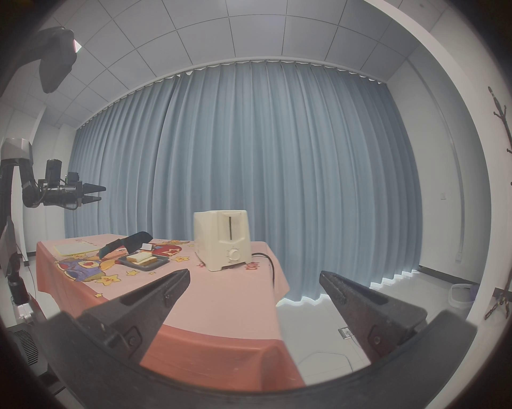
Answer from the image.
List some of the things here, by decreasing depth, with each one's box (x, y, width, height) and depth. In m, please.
1. blue curtain: [65, 61, 357, 239], 1.211 m
2. dark rectangular tray: [118, 254, 51, 18], 0.355 m
3. bread slice: [126, 252, 26, 11], 0.315 m

